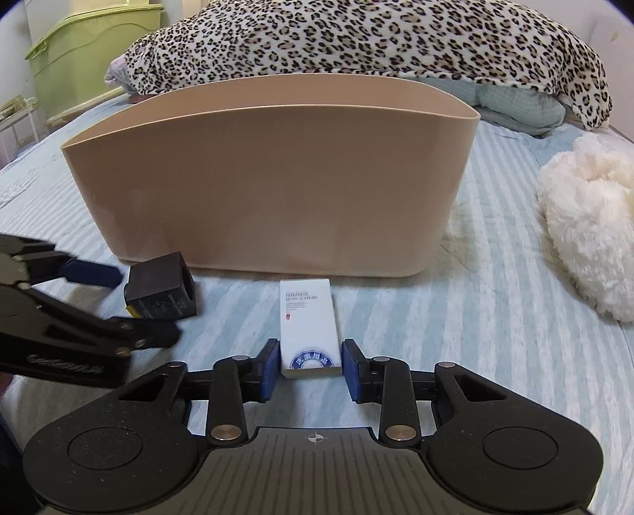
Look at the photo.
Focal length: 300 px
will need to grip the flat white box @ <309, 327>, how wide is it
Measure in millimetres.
Around 28 millimetres
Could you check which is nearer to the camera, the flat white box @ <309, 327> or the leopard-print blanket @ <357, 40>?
The flat white box
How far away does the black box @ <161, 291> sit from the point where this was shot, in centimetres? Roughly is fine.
Around 16 centimetres
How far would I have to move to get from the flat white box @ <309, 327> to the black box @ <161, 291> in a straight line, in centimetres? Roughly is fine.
Around 9 centimetres
